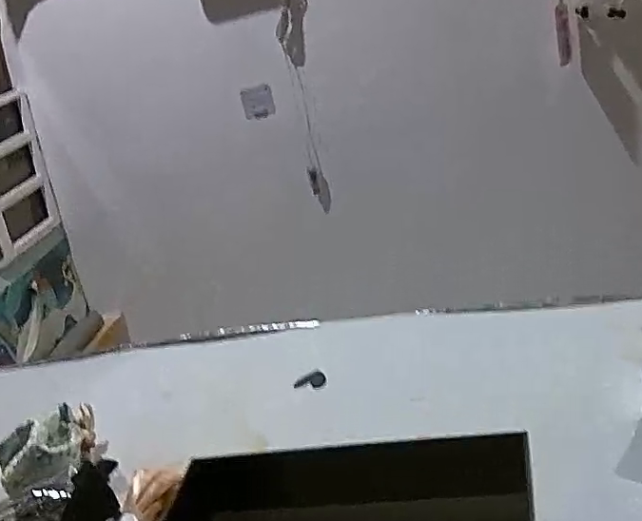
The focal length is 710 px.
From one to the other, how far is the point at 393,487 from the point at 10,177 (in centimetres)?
114.5

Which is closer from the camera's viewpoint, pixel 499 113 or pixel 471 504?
pixel 471 504

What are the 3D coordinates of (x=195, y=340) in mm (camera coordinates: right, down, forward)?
(-129, 77, 715)

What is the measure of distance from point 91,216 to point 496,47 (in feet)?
2.745

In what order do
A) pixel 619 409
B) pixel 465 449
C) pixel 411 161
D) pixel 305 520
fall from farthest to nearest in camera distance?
pixel 411 161 → pixel 619 409 → pixel 305 520 → pixel 465 449

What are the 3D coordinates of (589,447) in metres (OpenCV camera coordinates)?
(0.175, 0.120, 0.426)

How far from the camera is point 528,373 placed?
0.522m

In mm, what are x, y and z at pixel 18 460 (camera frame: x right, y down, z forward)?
(-248, 142, 516)

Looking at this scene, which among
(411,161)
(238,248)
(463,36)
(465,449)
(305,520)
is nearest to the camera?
(465,449)

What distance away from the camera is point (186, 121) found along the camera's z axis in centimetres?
128.8

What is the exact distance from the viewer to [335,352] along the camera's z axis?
0.622m

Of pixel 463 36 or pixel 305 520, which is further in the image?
pixel 463 36

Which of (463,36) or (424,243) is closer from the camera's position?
(463,36)

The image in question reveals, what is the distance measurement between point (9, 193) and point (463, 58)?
846mm

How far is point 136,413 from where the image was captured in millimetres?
615

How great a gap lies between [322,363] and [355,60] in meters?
0.712

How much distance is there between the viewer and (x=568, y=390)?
19.24 inches

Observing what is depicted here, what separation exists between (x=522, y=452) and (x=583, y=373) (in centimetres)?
17.8

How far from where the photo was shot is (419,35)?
44.48 inches

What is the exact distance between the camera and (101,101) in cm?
130.5

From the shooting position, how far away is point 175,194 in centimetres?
135.0

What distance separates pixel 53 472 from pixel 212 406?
0.147m

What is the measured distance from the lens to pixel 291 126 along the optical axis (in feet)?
4.092
